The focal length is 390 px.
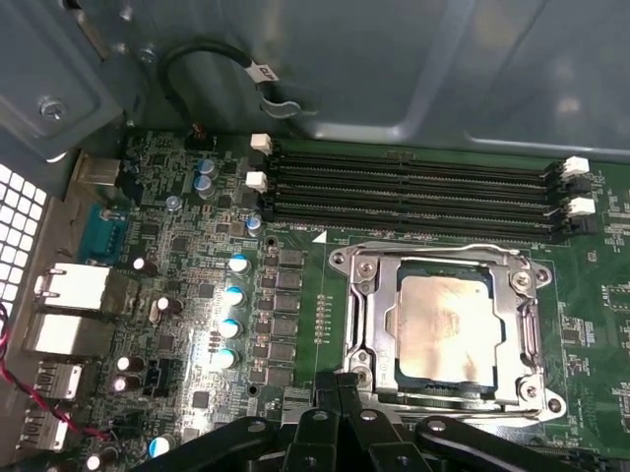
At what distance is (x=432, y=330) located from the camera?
0.538ft

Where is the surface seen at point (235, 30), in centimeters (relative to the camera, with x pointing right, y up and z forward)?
(-2.9, 7.8, 14.4)

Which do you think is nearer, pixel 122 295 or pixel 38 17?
pixel 38 17

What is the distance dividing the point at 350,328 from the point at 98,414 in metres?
0.110

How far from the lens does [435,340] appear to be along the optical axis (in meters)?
0.163

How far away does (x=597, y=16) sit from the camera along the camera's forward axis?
0.124m

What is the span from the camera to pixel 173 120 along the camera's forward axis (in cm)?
19.5

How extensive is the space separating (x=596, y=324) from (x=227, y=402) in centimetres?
16.5

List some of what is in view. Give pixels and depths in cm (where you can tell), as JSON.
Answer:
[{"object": "thin wire lever", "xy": [433, 249]}, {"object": "cpu cover", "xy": [522, 329], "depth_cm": 16.6}, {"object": "green motherboard", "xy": [198, 285], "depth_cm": 17.8}]

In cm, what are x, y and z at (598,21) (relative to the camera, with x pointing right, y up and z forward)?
(9.3, 7.1, 12.5)

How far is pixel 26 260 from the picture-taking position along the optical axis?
0.142 metres

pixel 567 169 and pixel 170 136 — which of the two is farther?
pixel 170 136

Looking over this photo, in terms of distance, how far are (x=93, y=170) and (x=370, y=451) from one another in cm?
15.5

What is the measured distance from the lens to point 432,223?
0.607 ft

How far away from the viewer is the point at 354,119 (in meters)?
0.192

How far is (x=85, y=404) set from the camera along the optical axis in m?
0.156

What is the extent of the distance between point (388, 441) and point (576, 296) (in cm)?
13.1
